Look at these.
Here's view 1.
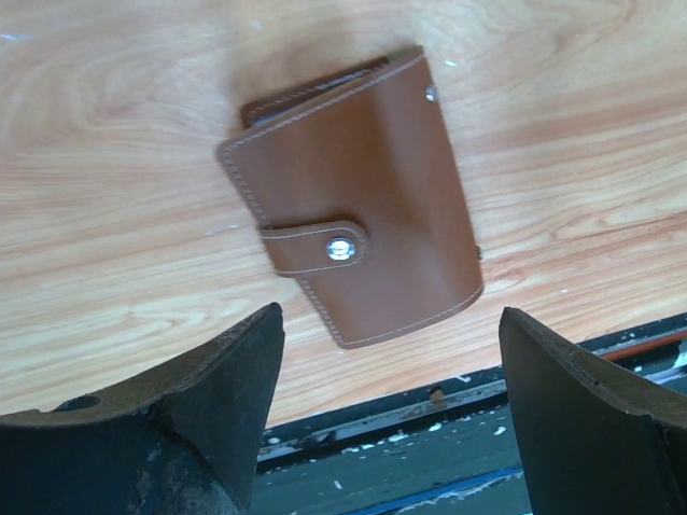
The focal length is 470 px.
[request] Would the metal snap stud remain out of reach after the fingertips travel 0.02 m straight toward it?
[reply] Yep
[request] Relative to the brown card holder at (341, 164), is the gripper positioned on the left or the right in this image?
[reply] right
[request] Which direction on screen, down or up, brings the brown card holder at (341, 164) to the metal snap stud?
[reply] down
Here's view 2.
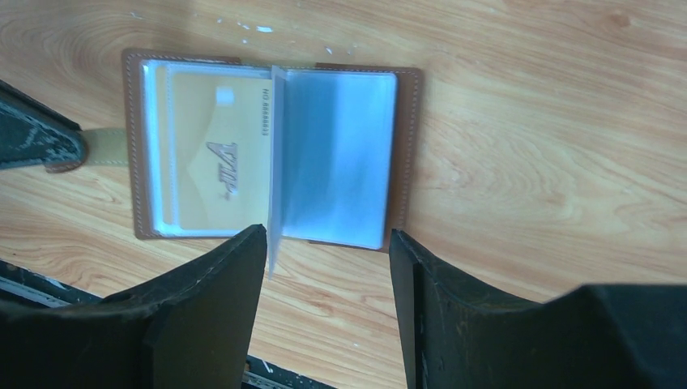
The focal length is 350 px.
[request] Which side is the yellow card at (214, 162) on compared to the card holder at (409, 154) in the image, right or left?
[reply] left
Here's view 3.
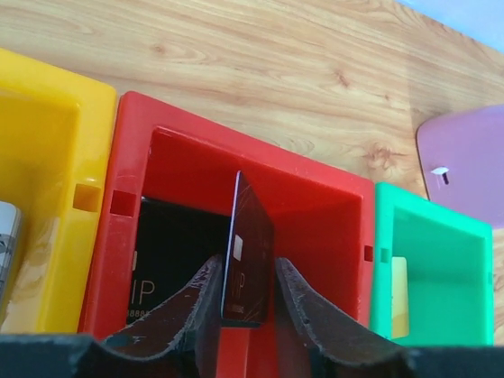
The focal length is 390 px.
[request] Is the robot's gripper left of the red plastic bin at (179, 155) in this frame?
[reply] Nope
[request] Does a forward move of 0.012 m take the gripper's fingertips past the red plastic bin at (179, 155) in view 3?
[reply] Nope
